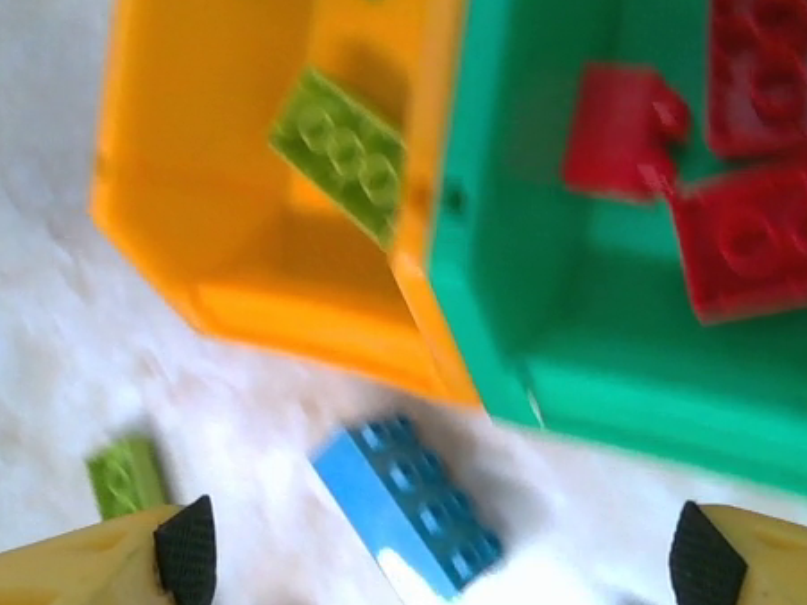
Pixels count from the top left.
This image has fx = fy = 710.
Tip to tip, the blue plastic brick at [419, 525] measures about 59 millimeters.
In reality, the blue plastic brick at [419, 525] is 34 millimeters wide.
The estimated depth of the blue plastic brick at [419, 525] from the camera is 212 millimeters.
